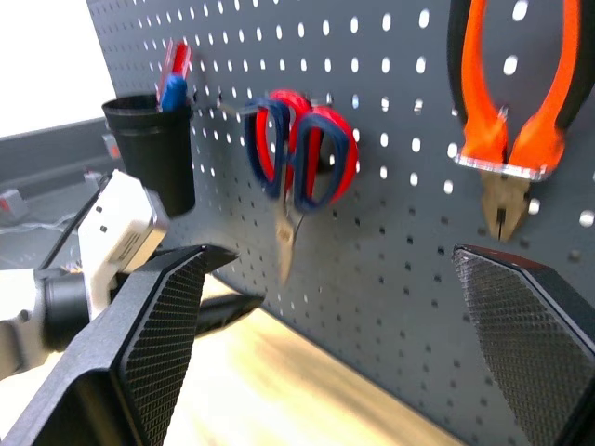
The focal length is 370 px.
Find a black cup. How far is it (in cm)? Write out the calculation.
Pixel: (152, 137)
Endpoints: (124, 165), (190, 142)
Apparent span = √((190 - 124)² + (165 - 142)²) = 70 px
Actual span ≈ 6.3 cm
Depth = focal length · actual span / apparent span = 370 · 6.3 / 70 = 33.3 cm
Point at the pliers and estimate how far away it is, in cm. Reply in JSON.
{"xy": [534, 157], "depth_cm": 15.7}
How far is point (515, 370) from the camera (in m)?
0.078
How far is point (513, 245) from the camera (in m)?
0.203
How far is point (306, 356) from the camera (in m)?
0.397
